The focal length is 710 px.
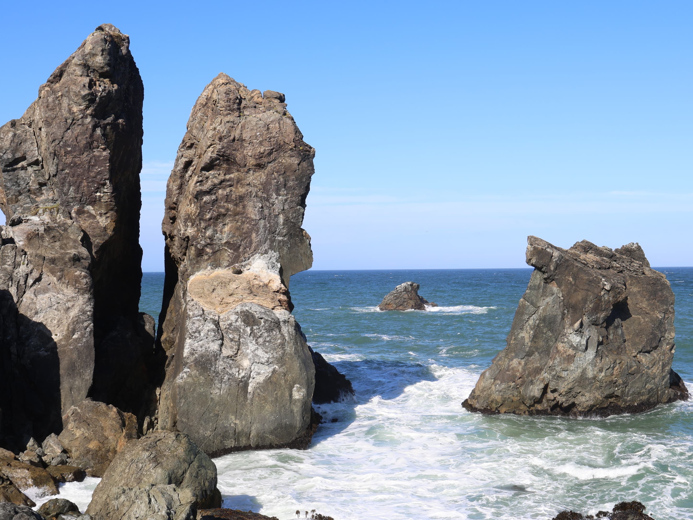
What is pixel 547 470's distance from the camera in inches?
501

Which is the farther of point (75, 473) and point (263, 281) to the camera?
point (263, 281)

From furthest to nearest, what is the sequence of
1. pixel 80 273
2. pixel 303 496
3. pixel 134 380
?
pixel 134 380 → pixel 80 273 → pixel 303 496

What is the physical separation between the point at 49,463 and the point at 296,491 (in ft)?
13.4

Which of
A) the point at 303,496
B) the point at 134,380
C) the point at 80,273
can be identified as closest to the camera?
the point at 303,496

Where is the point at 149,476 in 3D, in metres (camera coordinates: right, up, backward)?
(-2.50, -2.76, -9.20)

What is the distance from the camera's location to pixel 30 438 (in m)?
12.8

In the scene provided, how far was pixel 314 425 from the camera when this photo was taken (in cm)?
1558

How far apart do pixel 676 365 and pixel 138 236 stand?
59.9 feet

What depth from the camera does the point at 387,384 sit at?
69.0ft

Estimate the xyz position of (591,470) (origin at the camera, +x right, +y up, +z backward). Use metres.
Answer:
(4.44, -3.82, -12.61)

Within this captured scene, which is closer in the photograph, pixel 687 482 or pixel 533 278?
pixel 687 482

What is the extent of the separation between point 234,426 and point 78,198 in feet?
20.6

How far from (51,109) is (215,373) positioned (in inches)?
274

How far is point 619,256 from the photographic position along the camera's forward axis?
1869 cm

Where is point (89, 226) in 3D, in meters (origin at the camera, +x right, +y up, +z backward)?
(-5.67, 0.74, -16.13)

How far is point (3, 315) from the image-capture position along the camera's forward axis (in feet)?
44.2

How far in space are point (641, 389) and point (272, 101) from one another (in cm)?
1117

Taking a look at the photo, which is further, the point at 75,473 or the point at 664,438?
the point at 664,438

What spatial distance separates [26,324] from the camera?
13540 mm

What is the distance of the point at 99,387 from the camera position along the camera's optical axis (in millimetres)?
15325

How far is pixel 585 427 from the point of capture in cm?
1571

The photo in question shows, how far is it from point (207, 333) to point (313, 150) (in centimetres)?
470
